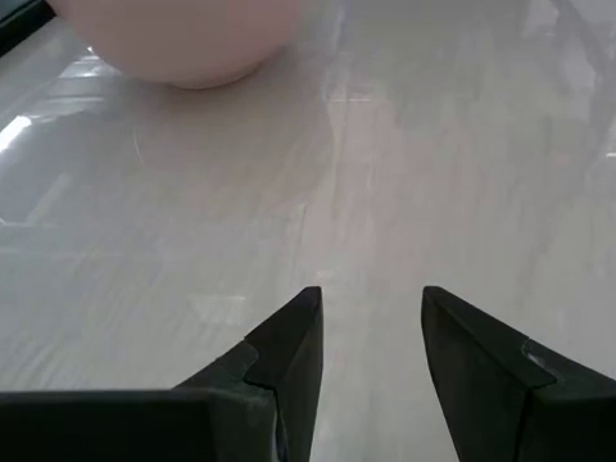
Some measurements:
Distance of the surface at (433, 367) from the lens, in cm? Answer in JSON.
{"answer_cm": 9.4}
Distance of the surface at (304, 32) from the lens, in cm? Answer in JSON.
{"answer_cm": 37.4}
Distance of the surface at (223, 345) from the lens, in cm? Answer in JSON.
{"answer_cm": 17.2}
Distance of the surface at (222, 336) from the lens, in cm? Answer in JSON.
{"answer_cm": 17.5}
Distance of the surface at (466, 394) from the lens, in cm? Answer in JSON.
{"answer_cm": 7.6}
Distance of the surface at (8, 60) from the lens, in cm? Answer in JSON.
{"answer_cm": 39.9}
